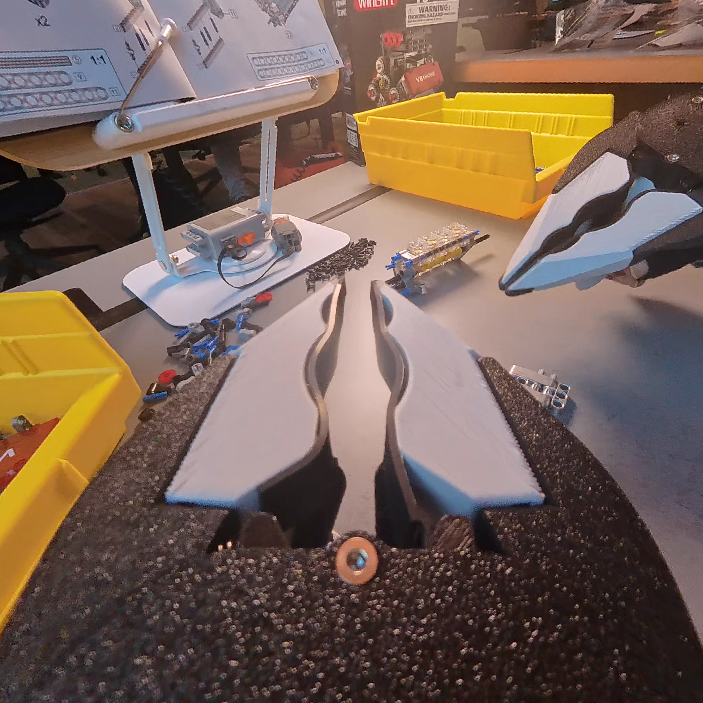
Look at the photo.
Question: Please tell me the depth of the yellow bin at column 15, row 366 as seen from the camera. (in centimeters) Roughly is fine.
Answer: Approximately 23 cm.

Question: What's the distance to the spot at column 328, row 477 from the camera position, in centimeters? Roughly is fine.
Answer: Approximately 22 cm.

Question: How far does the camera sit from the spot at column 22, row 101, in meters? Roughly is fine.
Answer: Approximately 0.20 m.

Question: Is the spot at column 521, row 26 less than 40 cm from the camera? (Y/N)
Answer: N.

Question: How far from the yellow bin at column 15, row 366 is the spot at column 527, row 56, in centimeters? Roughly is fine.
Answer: Approximately 82 cm.

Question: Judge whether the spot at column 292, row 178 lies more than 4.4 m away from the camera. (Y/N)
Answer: N.

